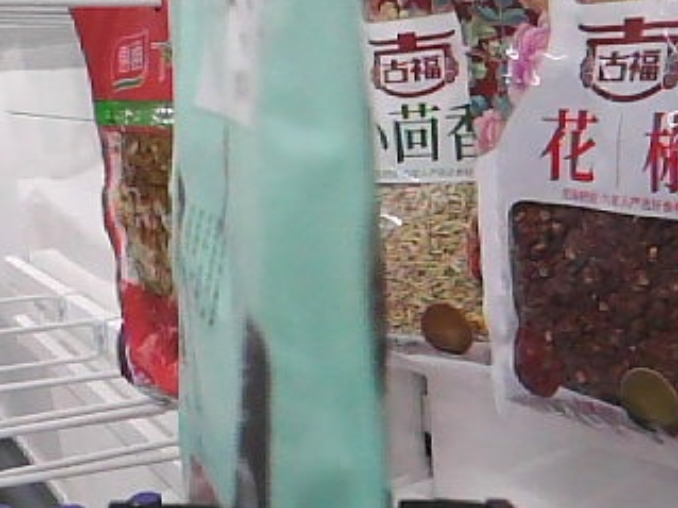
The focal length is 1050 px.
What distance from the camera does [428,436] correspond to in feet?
1.855

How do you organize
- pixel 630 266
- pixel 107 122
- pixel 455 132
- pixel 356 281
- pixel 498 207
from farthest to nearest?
pixel 107 122
pixel 455 132
pixel 498 207
pixel 630 266
pixel 356 281

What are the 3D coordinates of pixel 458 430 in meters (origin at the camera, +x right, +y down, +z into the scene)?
(0.060, 0.090, 0.530)

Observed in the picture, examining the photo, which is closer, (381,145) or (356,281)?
(356,281)

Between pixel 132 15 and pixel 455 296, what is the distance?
0.851 ft

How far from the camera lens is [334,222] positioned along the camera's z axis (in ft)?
0.275

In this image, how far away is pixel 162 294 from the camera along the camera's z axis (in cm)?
57.4

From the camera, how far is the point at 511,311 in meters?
0.384

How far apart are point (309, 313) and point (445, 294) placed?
13.21 inches

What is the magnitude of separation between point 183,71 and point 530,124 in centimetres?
24.5

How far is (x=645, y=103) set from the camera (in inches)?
12.48

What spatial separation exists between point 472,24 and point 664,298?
12.1cm

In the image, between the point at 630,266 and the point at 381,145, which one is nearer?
the point at 630,266

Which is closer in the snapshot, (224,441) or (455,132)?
(224,441)

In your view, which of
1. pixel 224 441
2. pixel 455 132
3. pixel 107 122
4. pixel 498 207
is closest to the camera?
pixel 224 441

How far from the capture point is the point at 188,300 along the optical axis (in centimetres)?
13.5

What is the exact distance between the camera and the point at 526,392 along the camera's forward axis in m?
0.383

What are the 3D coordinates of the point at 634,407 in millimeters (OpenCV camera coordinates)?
(94, 49, 337)

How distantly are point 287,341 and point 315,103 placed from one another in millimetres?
19

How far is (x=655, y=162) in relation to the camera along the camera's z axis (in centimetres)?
31.5

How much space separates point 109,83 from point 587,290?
0.342 m

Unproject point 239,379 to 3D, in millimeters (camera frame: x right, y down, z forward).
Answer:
(-10, 12, 99)

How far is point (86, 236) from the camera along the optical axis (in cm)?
122.4
